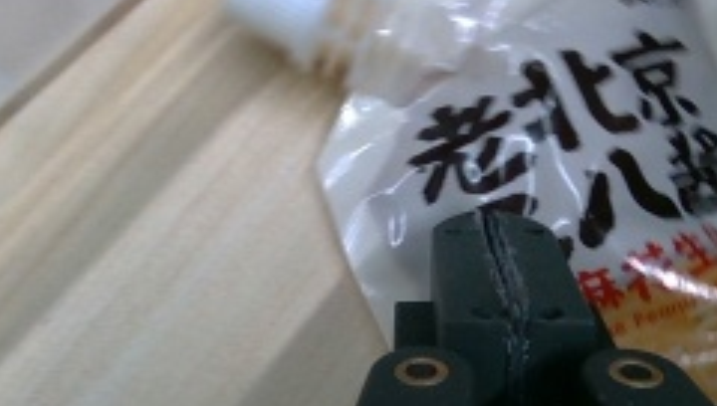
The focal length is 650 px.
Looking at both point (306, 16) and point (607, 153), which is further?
point (306, 16)

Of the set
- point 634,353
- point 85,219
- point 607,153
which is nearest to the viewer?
point 634,353

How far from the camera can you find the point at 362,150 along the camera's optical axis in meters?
0.12

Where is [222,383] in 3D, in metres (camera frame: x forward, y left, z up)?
(0.110, 0.022, -0.030)

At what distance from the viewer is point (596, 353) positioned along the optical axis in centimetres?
6.9

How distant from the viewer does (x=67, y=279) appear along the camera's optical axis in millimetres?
115

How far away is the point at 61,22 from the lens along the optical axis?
120 millimetres

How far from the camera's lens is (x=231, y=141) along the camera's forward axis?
0.12 metres

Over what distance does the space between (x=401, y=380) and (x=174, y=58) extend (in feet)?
0.29

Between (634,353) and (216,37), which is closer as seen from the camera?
(634,353)

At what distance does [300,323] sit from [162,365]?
0.076 ft

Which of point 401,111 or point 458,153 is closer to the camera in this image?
point 458,153

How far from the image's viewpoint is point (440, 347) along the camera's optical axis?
0.07 m

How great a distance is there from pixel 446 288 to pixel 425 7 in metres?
0.07

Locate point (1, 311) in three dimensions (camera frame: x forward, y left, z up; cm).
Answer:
(11.3, 5.8, -1.8)

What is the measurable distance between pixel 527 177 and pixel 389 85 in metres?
0.04

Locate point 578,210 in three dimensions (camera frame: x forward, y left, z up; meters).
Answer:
(0.093, -0.032, -0.001)

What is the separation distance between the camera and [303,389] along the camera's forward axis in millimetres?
109

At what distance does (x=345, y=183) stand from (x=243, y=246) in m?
0.02

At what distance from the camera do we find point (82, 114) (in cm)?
12.7

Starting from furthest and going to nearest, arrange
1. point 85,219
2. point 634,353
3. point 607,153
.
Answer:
point 85,219 > point 607,153 > point 634,353

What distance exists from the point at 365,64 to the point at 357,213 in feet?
0.10

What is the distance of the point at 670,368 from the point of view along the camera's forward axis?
6.5 cm
